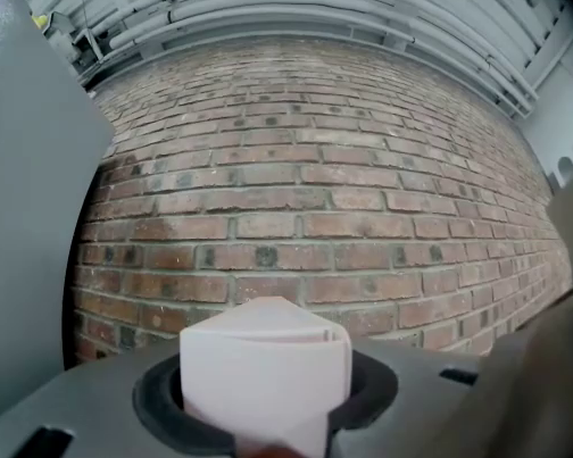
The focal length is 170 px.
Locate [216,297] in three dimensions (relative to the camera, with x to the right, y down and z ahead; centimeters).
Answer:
(-11.7, 11.5, 25.9)

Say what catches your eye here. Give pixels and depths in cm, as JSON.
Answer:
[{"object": "folder", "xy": [264, 365], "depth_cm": 6.4}]

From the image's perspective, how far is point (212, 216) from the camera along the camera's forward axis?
30.9cm

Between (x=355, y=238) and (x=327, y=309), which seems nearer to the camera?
(x=327, y=309)

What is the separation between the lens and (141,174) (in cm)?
33.9

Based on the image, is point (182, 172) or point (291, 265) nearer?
point (291, 265)

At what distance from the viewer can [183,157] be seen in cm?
35.9

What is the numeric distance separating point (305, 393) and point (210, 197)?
342 mm

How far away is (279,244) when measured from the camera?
299 mm

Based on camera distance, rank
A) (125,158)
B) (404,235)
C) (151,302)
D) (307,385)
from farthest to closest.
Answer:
(125,158)
(404,235)
(151,302)
(307,385)

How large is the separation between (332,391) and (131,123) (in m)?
0.812

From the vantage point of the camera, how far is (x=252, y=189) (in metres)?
0.335

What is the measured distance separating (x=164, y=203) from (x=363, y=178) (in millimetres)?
433

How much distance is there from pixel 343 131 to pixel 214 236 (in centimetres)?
40.4

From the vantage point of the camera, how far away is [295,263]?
0.290m

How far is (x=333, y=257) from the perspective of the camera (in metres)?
0.298

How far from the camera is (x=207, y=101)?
1.453 ft

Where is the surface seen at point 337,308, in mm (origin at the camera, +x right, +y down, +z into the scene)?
(88, 131, 268)
